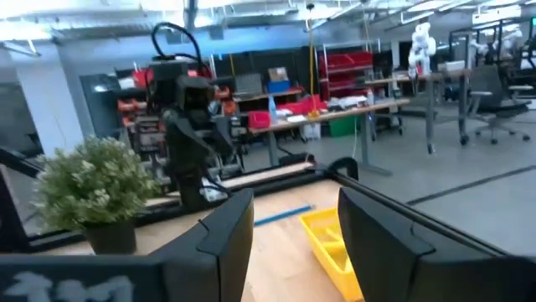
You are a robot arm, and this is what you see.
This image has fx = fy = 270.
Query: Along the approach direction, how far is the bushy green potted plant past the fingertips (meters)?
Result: 0.287
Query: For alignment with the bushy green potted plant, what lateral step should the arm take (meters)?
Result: left 0.291
